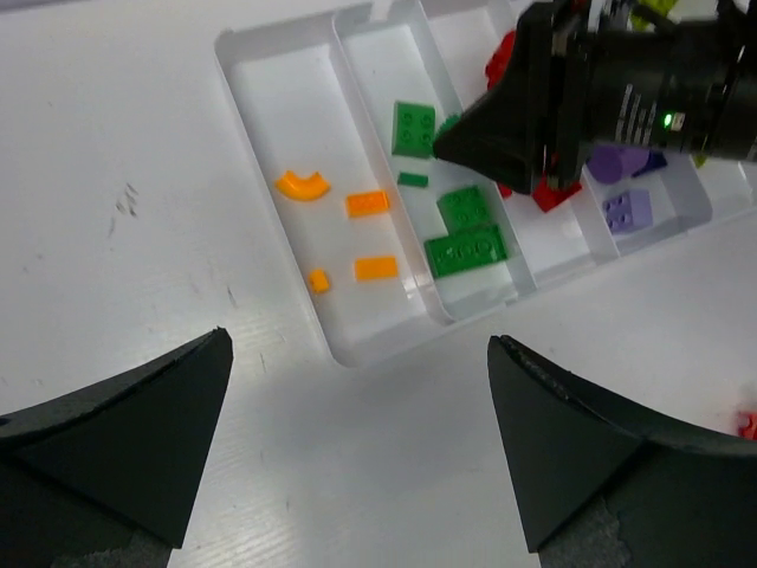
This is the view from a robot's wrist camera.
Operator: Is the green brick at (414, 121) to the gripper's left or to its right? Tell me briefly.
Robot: Going by the photo, right.
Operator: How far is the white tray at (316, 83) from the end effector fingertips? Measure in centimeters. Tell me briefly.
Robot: Around 30.8 centimetres, I'd say.
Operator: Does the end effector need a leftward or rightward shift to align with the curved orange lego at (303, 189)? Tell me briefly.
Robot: My answer: left.
